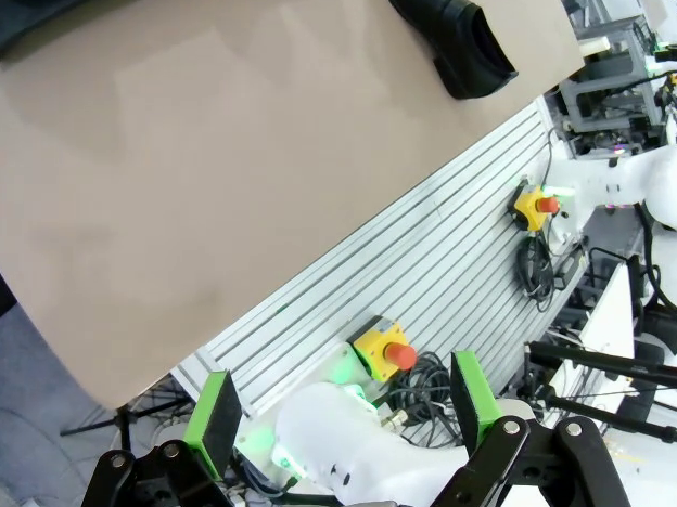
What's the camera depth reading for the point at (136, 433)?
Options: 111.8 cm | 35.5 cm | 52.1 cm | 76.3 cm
111.8 cm
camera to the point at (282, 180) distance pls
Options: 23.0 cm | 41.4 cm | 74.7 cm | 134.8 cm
41.4 cm
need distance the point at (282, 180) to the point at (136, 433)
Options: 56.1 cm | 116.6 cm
116.6 cm
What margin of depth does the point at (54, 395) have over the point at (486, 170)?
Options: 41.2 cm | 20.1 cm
20.1 cm
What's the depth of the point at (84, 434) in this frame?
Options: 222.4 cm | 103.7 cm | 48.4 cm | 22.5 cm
103.7 cm
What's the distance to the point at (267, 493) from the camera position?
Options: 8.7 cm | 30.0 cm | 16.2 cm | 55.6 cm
55.6 cm
